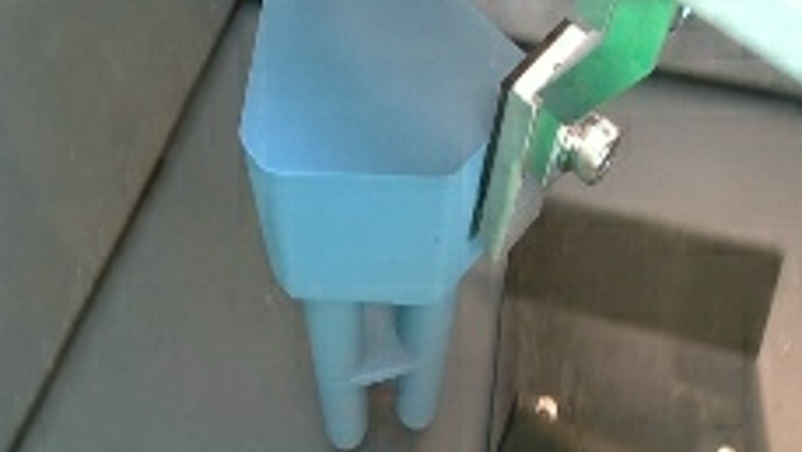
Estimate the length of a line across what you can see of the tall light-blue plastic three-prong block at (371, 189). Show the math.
Real size ≈ 5.9 cm
Opposite edges: (249, 165), (469, 209)
Apparent size = √((469 − 249)² + (209 − 165)²) = 224 px
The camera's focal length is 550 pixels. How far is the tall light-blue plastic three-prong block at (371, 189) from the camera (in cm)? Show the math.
Distance = focal length × real size ÷ apparent size = 550 × 5.9 ÷ 224 = 14.5 cm
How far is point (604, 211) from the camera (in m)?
0.261
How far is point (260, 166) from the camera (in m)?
0.138
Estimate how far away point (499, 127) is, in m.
0.137
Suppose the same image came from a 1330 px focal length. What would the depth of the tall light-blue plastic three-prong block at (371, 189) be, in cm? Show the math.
Distance = focal length × real size ÷ apparent size = 1330 × 5.9 ÷ 224 = 35.0 cm
